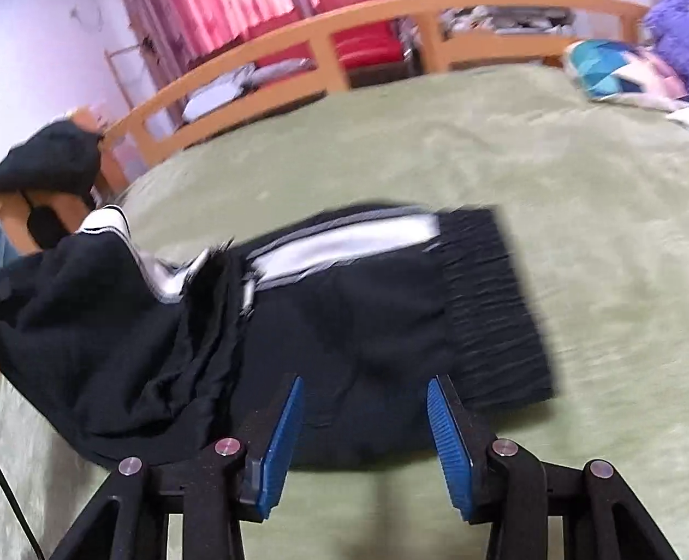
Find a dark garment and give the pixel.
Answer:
(53,161)

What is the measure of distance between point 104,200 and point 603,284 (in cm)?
138.3

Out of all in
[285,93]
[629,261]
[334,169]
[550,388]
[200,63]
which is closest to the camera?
[550,388]

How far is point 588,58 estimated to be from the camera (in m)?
0.501

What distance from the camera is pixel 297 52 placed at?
160.5cm

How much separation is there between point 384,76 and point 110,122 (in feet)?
5.331

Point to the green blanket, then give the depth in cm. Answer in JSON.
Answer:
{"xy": [631, 308], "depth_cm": 19.6}

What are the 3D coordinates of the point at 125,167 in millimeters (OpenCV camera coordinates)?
(-874, -457, 1083)

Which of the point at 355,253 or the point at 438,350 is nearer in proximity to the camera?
the point at 438,350

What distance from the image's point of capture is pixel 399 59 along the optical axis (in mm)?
1337

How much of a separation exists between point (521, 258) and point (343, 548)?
0.271 metres

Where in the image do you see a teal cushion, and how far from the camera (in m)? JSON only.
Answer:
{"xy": [605, 67], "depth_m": 0.460}

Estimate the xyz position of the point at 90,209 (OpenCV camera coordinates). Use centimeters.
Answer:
(-90.9, -26.5, 93.5)

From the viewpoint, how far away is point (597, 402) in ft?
0.537

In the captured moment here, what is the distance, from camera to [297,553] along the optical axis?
159 millimetres

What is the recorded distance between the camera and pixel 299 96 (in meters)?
0.832

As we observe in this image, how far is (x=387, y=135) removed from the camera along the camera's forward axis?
0.556m

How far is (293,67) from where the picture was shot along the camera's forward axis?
1.483 meters

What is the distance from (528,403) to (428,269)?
0.106 m

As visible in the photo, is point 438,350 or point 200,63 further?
point 200,63
